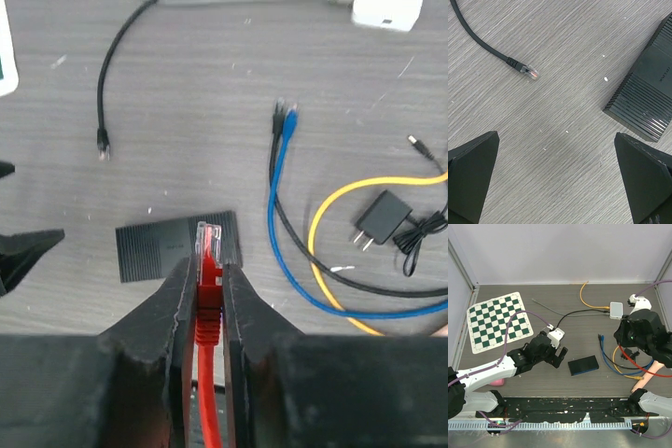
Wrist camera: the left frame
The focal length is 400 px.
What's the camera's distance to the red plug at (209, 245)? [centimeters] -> It's 14.4 centimeters away.
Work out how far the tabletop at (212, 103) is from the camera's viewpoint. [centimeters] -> Roughly 48.2 centimeters from the viewpoint.
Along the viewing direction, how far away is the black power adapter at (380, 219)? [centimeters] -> It's roughly 42.1 centimeters from the lens.
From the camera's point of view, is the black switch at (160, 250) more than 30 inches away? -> No
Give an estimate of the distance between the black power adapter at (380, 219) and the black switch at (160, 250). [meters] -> About 0.239 meters, straight-line.
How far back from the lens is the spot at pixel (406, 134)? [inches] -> 17.5 inches from the camera.
